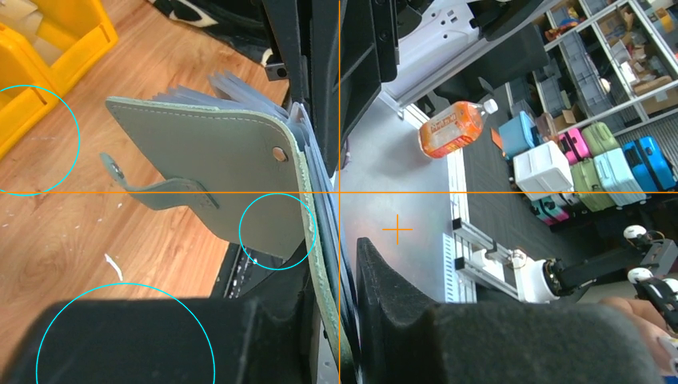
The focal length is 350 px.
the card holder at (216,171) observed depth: 142 millimetres.
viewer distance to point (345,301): 94 millimetres.
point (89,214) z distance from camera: 374 millimetres.
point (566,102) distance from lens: 4307 millimetres.
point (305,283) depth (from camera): 90 millimetres.
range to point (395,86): 898 millimetres.
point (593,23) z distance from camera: 4255 millimetres.
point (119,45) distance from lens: 469 millimetres.
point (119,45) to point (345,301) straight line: 540 millimetres.
